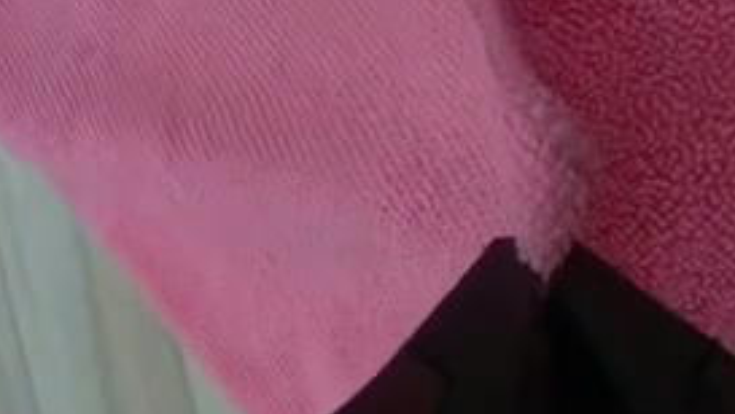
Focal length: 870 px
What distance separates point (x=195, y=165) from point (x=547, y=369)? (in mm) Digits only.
133
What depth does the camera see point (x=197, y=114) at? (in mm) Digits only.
206
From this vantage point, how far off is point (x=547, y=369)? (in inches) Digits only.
3.6
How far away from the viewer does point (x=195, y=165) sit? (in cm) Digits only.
20.8
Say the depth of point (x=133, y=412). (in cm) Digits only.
25.8
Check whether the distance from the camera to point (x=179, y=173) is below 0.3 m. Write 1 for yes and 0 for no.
1
